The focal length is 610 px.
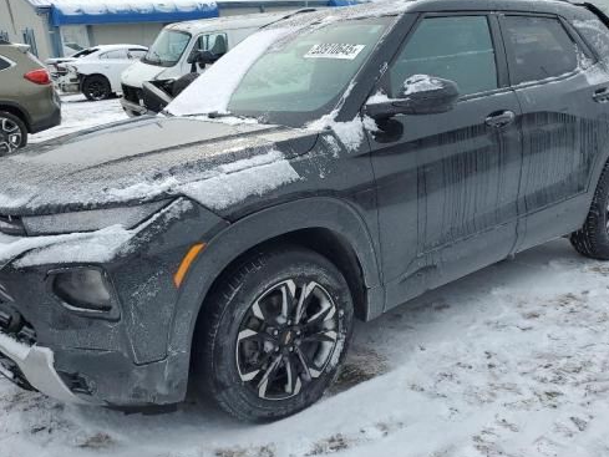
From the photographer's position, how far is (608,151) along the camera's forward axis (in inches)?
154

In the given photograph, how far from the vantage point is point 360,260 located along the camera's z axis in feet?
9.08

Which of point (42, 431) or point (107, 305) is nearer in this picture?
point (107, 305)

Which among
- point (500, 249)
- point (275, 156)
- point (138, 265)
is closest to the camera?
point (138, 265)

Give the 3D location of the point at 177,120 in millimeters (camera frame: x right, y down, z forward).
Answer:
(-681, -581, 3281)

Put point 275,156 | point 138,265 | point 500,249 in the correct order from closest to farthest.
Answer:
1. point 138,265
2. point 275,156
3. point 500,249

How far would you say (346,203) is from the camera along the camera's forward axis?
2652 mm

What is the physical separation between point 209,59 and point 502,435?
9.22m

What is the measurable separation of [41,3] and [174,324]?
28.1m

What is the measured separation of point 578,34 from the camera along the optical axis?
392 cm

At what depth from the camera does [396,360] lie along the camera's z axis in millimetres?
3171

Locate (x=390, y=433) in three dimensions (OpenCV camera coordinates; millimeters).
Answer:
(368, 879, 2588)

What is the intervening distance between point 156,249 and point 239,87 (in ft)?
5.10

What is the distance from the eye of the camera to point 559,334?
3.32 m

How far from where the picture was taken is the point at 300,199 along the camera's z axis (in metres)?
2.51

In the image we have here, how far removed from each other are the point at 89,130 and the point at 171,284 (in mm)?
1667

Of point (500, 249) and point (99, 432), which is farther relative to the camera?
point (500, 249)

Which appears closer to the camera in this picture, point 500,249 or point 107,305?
point 107,305

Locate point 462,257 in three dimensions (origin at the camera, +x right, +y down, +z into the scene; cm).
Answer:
(84, 15, 320)

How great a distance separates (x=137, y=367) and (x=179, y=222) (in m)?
0.56

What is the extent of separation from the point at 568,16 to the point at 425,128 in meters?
1.74

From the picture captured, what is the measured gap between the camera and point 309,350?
2754mm

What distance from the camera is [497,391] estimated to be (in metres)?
2.83
